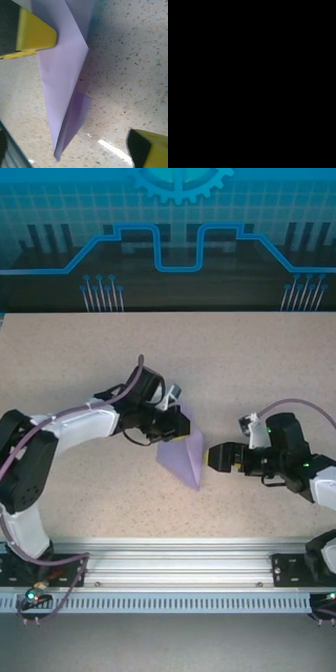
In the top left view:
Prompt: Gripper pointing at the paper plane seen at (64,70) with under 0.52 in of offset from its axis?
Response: No

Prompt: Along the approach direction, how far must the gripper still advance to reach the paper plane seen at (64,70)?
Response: 0.058 m forward.

